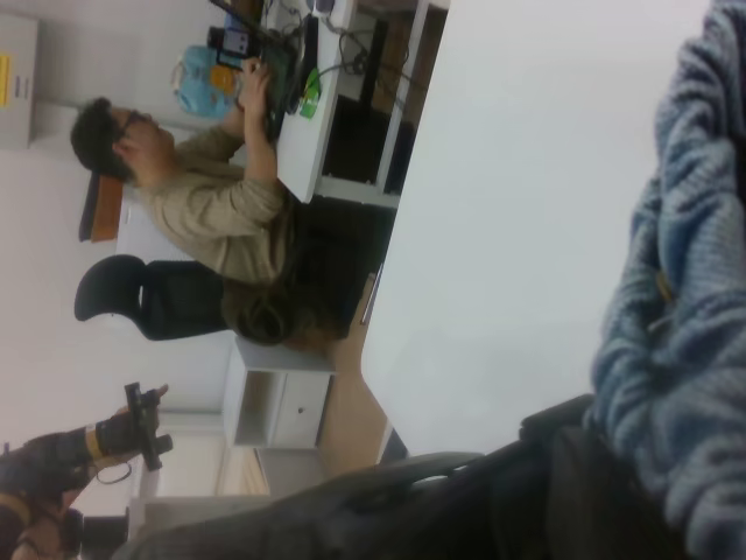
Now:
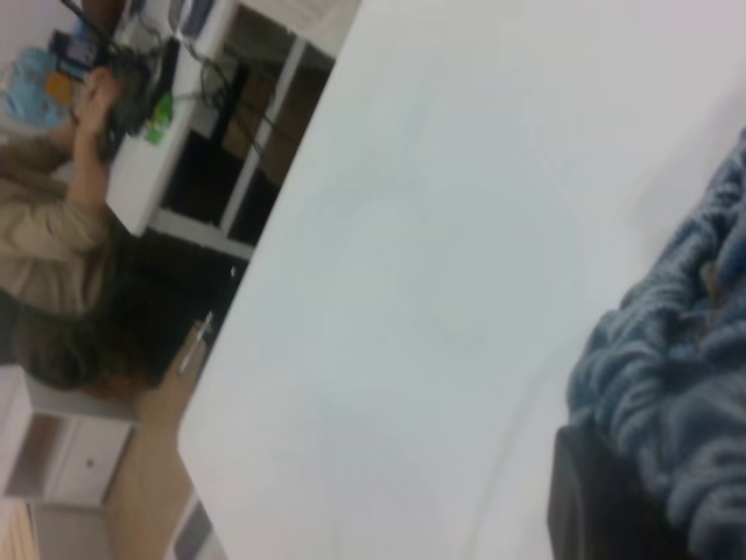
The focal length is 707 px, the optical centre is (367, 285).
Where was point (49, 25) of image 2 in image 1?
[205, 23]
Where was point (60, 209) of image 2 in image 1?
[240, 187]
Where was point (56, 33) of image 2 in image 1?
[212, 29]
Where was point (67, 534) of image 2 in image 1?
[290, 472]
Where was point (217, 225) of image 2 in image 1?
[373, 182]
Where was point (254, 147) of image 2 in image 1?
[396, 104]
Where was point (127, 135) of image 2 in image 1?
[286, 114]
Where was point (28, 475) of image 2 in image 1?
[251, 425]
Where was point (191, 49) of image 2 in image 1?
[328, 23]
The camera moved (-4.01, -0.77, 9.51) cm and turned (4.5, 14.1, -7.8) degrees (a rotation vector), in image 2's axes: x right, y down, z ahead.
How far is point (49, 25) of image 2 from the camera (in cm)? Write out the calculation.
Same point in image 1: (205, 23)
Lens distortion: small
Without the rotation = (205, 23) rotated by (-4.5, -14.1, 7.8) degrees = (52, 33)
Disparity in y = 33 - 25 = 8 px, too small to triangulate
Depth by eye ≈ 215.7 cm
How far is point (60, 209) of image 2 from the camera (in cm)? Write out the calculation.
Same point in image 1: (240, 187)
Lens distortion: small
Without the rotation = (240, 187) rotated by (-4.5, -14.1, 7.8) degrees = (63, 208)
Disparity in x = 63 - 60 = 3 px, too small to triangulate
Depth by eye ≈ 159.3 cm
